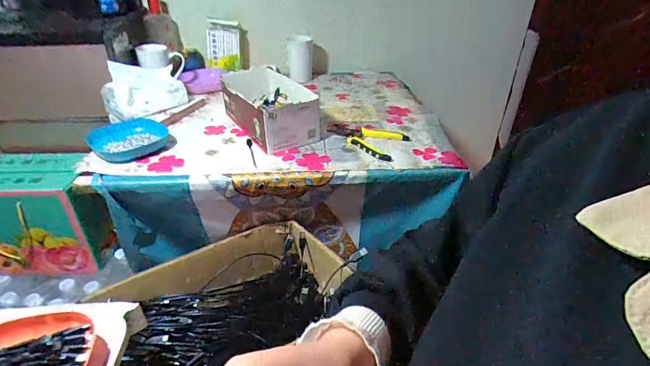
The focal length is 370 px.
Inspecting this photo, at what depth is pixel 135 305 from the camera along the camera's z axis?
18.85 inches

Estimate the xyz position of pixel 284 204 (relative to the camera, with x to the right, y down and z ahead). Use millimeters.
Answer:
(-80, 43, 730)

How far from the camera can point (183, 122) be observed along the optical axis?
817 millimetres

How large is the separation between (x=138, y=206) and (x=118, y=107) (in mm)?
247

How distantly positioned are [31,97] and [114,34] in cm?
23.4

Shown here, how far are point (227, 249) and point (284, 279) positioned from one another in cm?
12.8

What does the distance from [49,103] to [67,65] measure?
12.6 cm

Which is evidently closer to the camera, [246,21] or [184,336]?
[184,336]

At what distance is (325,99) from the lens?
1.01 meters

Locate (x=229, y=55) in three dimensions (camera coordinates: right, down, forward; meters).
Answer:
(-0.266, -0.353, 1.032)

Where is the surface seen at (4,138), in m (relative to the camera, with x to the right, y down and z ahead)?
(-0.741, -0.104, 0.861)

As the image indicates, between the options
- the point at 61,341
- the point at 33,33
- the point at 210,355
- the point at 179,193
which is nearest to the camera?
the point at 61,341

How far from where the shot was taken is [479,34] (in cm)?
96.2

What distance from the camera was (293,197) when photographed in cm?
70.9

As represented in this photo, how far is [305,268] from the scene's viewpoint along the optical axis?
774mm

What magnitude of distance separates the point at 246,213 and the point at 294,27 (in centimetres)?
48.5

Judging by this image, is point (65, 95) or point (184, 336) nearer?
point (184, 336)

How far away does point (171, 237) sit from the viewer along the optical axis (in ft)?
2.47

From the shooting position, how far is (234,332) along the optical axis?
61.1cm

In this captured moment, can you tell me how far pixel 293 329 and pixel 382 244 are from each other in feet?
0.95

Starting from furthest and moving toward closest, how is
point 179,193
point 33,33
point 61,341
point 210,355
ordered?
point 33,33 > point 179,193 > point 210,355 > point 61,341

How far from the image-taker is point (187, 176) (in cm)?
67.2

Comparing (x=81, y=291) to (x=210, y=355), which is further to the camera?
(x=81, y=291)
